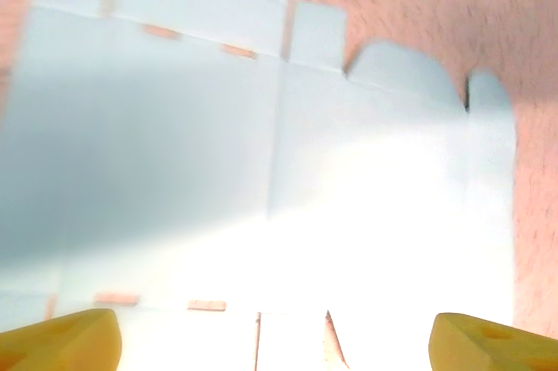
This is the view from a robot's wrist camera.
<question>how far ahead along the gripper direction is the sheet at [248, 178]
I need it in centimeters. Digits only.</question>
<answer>13.3</answer>
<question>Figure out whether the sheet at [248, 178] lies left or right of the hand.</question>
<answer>left</answer>
